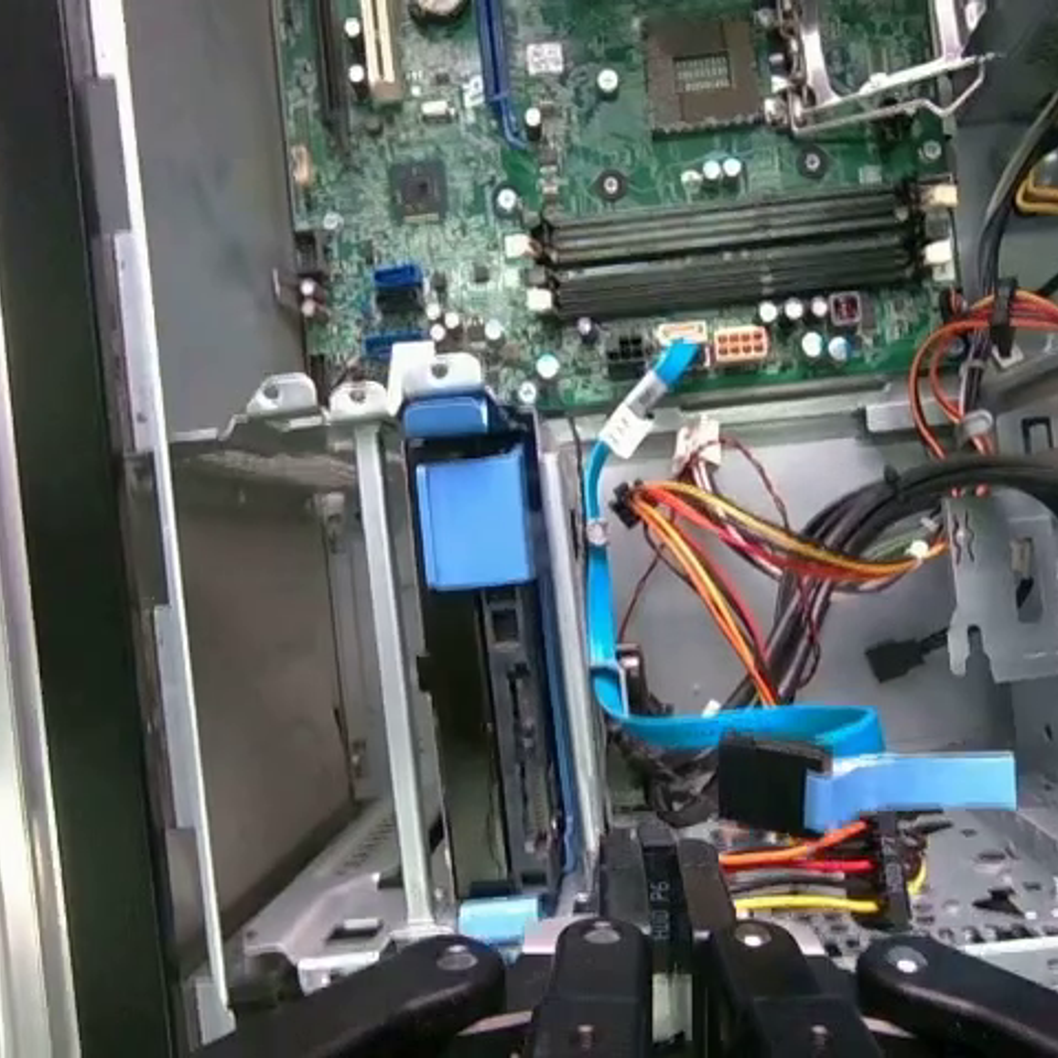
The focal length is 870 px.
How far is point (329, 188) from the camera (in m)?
0.325
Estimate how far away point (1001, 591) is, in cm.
27.8
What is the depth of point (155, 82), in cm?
24.1
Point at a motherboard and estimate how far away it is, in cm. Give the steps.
Pixel: (552, 188)
Opposite edges: (294, 204), (931, 204)
Span in the image = 931 − 294 = 637 px
Actual span ≈ 23.3 cm
Distance from the camera = focal length × actual span / span in the image = 870 × 23.3 / 637 = 31.8 cm
